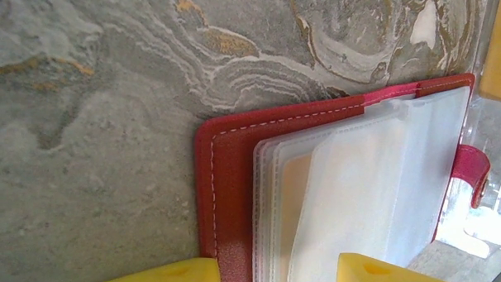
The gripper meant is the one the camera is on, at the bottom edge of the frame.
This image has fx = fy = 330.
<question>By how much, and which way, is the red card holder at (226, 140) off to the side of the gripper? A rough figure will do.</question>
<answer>left: 1 centimeter</answer>
